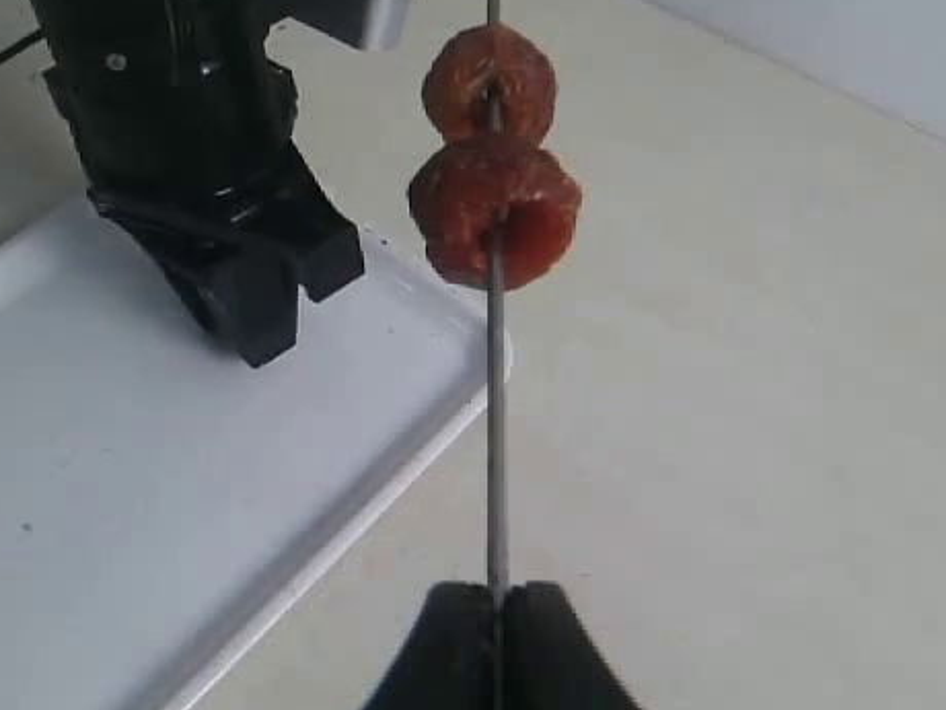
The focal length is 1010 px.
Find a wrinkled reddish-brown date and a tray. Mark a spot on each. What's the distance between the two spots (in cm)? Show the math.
Wrinkled reddish-brown date: pixel (490, 180), depth ≈ 13.1 cm
Tray: pixel (85, 503), depth ≈ 36.8 cm
Difference in the image plane ≈ 16.2 cm
Depth difference = 36.8 - 13.1 = 23.7 cm
Distance = √(difference in the image plane² + depth difference²) = √(16.2² + 23.7²) = 28.7 cm
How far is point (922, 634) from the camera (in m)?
0.38
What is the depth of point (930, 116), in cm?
54.3
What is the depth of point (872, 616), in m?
0.38
